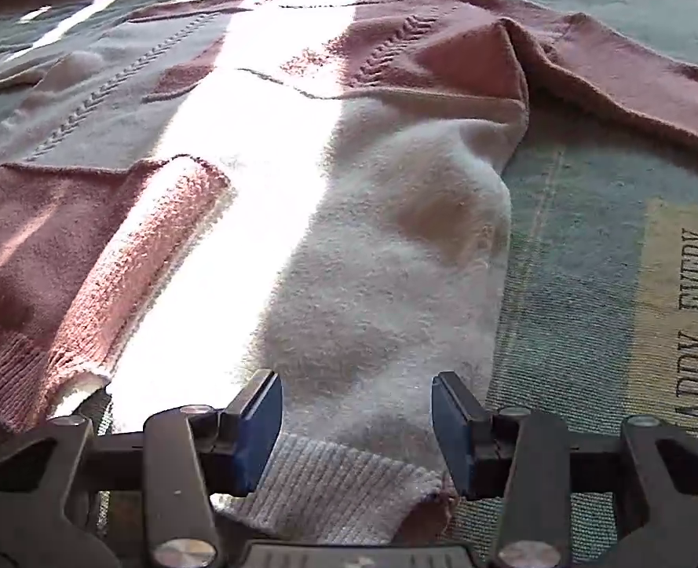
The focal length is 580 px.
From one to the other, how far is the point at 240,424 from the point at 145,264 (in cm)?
16.6

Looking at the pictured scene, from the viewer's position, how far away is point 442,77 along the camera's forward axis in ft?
1.154

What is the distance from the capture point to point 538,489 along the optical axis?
0.237 feet

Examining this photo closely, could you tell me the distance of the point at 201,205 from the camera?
28.2 cm

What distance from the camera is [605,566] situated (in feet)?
0.176

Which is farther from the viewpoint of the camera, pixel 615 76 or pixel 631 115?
pixel 615 76

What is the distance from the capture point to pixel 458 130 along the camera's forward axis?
305mm

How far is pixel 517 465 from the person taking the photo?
0.258ft

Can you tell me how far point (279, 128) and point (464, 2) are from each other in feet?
0.773

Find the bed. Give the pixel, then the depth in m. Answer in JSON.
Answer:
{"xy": [615, 151], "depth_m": 0.300}

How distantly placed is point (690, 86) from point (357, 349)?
0.980ft

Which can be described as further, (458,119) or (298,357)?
(458,119)

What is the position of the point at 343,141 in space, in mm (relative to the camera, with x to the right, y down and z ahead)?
(-3, -78, 315)

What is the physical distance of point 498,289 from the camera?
0.778ft

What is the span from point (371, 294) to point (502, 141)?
12.8 cm

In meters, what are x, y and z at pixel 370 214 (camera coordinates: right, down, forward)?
(0.010, -0.032, 0.273)

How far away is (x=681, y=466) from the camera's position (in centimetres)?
7.5
